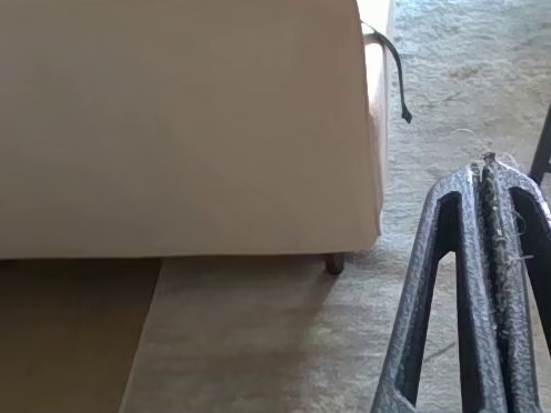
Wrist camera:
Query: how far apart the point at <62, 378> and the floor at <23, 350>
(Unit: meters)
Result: 0.10 m.
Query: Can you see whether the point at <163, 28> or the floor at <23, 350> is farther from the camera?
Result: The floor at <23, 350>.
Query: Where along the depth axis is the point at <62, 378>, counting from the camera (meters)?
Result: 1.32 m.
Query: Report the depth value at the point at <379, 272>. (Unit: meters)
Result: 1.33 m.
